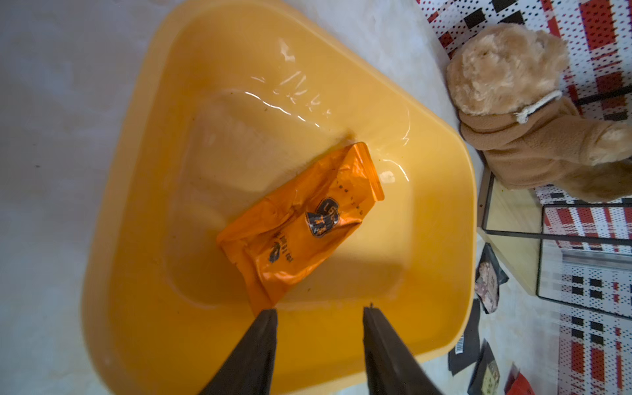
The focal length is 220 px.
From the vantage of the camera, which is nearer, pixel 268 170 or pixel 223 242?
pixel 223 242

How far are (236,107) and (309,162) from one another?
65 millimetres

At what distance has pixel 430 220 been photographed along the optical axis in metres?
0.229

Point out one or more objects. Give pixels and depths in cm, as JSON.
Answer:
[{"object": "shallow yellow plastic tub", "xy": [444, 222], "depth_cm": 21.9}]

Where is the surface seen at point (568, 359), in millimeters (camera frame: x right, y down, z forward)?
(679, 419, 599)

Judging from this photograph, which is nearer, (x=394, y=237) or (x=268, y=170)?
(x=268, y=170)

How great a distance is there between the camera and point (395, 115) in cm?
17.9

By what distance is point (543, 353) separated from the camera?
506 mm

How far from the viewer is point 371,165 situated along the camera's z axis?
0.187 meters

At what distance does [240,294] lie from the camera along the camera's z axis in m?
0.145

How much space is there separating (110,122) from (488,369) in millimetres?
516

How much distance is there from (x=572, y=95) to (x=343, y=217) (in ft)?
1.466

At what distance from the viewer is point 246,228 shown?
0.455ft

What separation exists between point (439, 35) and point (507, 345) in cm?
50.3

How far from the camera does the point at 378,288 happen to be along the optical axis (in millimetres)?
213

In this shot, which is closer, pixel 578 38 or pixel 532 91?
pixel 532 91

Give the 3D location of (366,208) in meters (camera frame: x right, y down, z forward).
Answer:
(0.038, 0.010, 0.176)

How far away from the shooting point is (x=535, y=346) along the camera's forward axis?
47.6cm
